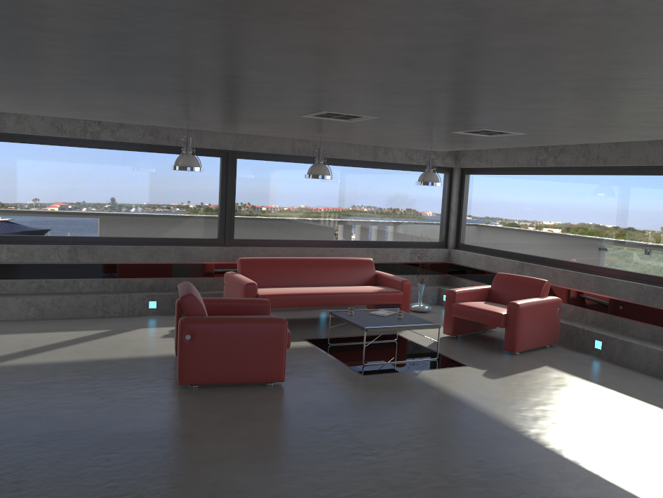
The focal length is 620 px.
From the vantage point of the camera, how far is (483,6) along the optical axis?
7.49 feet

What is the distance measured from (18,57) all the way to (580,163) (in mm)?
7372

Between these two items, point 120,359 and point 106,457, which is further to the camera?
point 120,359

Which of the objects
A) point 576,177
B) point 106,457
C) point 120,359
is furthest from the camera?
point 576,177

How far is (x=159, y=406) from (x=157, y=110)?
2908 mm

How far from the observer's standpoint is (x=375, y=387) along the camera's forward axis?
623 cm

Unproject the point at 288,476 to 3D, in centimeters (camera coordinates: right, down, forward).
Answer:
(-29, 154, 420)

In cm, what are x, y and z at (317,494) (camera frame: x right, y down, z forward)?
(-9, 157, 398)

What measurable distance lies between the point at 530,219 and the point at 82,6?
27.9ft

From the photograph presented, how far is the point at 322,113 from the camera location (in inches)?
229

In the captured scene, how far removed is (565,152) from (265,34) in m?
7.21

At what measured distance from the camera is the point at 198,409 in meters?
5.34

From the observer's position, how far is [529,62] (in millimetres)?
3161

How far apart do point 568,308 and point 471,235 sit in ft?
8.78

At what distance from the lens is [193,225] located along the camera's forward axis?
9.57 m

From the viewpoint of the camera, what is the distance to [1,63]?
4007 mm

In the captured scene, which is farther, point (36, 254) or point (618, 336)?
point (36, 254)

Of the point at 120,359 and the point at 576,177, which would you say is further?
the point at 576,177

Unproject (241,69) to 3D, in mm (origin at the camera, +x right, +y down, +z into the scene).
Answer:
(-543, -1086, 3764)

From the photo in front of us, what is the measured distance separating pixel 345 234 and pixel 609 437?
242 inches

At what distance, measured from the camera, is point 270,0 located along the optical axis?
7.67ft

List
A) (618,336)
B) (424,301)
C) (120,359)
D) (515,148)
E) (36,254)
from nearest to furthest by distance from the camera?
(120,359)
(618,336)
(36,254)
(515,148)
(424,301)

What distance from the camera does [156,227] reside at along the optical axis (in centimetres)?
934
